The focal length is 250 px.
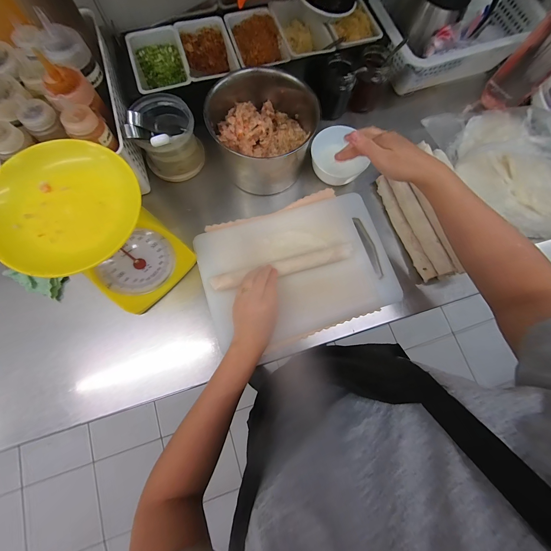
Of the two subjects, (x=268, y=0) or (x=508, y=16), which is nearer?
(x=268, y=0)

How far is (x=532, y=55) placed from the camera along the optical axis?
0.461 meters

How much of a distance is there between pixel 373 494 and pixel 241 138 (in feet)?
1.514

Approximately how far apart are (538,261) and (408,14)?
532 mm

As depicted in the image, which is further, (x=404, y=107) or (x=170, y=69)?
(x=404, y=107)

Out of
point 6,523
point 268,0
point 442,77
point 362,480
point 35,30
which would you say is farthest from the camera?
point 6,523

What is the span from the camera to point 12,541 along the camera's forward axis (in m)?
1.046

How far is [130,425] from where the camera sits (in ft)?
4.094

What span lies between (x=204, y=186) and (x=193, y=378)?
37.5 centimetres

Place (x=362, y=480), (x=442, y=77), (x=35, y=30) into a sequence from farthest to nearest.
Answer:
(x=442, y=77)
(x=35, y=30)
(x=362, y=480)

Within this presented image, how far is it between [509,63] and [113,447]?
190.1 cm

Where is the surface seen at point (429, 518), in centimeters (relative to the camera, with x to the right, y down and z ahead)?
(9.3, 14.7, 14.9)

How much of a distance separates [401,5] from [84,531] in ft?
7.268

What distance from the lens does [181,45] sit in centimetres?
44.2

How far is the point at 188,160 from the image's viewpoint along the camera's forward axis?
0.477 meters

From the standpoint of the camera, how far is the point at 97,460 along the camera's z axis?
1.139 meters

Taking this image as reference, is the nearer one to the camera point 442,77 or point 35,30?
point 35,30

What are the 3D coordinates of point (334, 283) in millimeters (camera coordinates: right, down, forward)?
(101, 14, 421)

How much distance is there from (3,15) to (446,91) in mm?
798

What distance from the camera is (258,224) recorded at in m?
0.450

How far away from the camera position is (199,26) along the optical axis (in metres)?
0.456

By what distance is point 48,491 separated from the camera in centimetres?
112.5

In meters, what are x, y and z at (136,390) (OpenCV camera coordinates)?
(-0.216, 0.179, 0.384)
